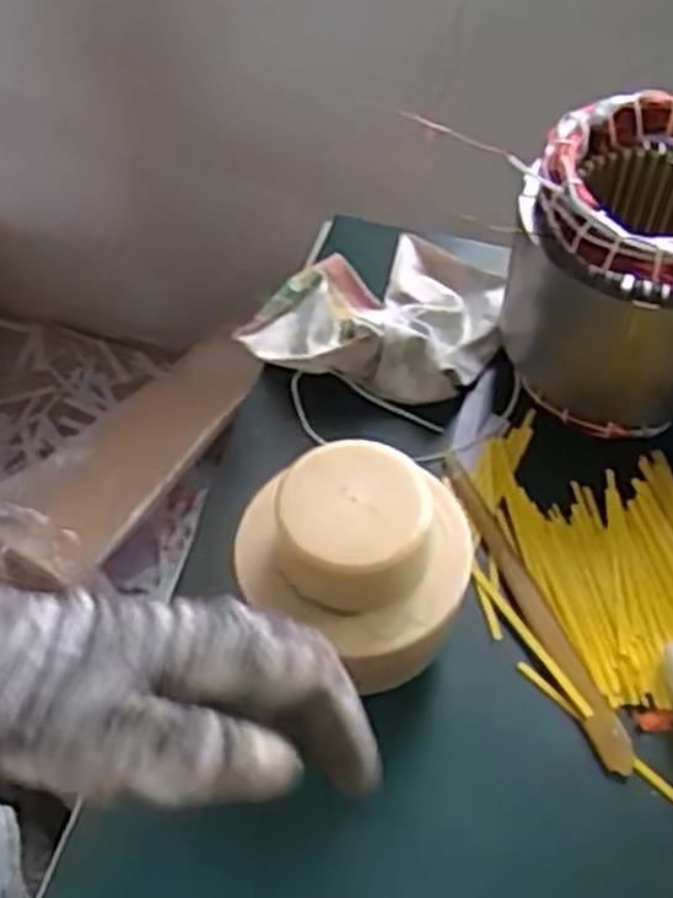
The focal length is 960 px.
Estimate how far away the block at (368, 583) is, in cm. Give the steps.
Edges: (250, 501), (437, 654)
Physical size ≈ 11.3 cm
Apparent size = sqrt((437 - 250)^2 + (654 - 501)^2) = 242 px
Distance = focal length * physical size / apparent size = 960 * 11.3 / 242 = 44.8 cm
